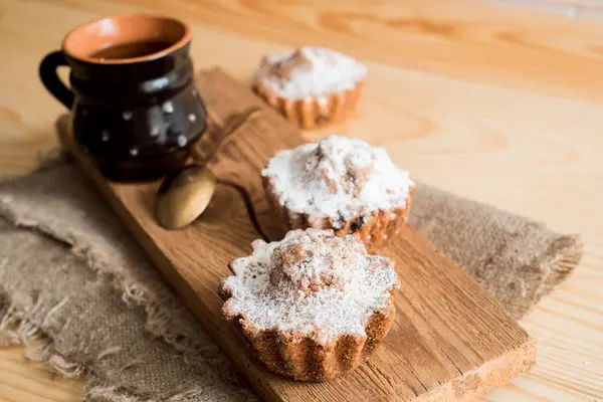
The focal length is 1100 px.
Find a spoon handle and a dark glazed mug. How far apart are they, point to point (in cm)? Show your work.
Spoon handle: at (224, 134), depth ≈ 63.4 cm
Dark glazed mug: at (130, 94), depth ≈ 57.4 cm
Gap in the image plane ≈ 4.8 cm
Depth gap = 63.4 - 57.4 = 6.0 cm
Total distance = sqrt(gap in the image plane^2 + depth gap^2) = sqrt(4.8^2 + 6.0^2) = 7.7 cm
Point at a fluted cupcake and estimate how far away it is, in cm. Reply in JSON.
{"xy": [311, 304], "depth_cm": 49.1}
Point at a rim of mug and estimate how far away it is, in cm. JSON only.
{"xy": [127, 59], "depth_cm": 57.3}
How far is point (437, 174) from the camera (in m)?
0.652
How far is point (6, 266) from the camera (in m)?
0.581
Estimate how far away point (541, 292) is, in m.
0.556
